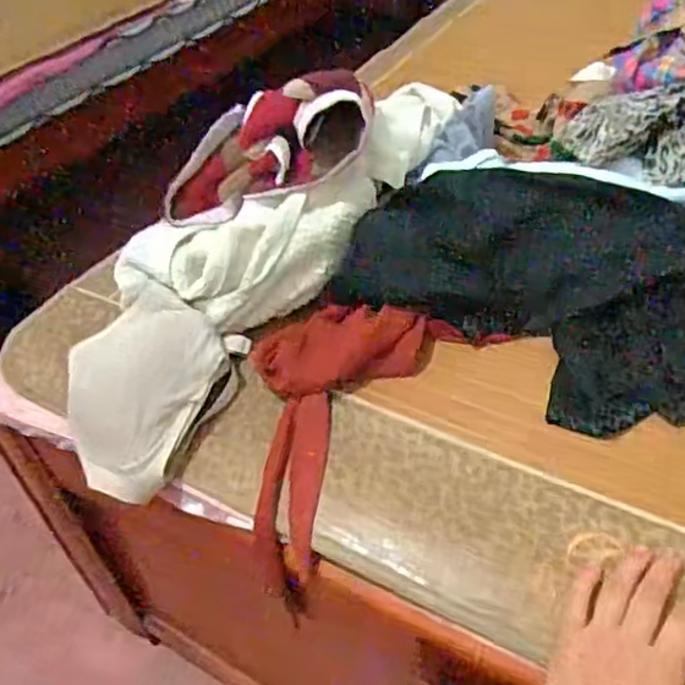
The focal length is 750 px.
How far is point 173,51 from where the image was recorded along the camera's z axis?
1.71m

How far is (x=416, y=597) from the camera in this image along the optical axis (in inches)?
22.63

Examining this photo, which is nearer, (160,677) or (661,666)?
(661,666)

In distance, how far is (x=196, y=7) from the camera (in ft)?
5.52

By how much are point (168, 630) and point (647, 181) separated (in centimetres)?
83.7

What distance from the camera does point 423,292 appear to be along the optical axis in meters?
0.71

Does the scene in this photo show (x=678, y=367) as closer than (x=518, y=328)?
Yes

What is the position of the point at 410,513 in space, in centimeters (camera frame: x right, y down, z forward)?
(5.4, 13.4, 60.4)

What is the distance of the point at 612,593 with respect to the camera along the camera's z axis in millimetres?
520

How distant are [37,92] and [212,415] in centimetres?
110.1

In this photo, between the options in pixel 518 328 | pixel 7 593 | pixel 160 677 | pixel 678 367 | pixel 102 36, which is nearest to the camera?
pixel 678 367

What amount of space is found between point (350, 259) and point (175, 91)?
49.64 inches

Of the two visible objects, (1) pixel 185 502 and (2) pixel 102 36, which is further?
(2) pixel 102 36

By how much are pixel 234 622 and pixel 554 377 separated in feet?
2.05

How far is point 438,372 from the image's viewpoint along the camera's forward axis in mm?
687

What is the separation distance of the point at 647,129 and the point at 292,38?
1501mm

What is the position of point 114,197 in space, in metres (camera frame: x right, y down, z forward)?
(-0.562, -0.360, 1.867)

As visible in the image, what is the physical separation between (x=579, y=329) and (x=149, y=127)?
4.573 feet

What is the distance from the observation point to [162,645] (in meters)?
1.06

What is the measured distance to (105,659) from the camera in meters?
1.07

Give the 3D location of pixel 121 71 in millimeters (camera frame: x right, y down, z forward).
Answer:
(-483, -593, 1629)

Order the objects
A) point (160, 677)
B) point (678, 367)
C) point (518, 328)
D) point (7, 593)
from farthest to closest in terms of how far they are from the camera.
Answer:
point (7, 593)
point (160, 677)
point (518, 328)
point (678, 367)

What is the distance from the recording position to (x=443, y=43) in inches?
49.14
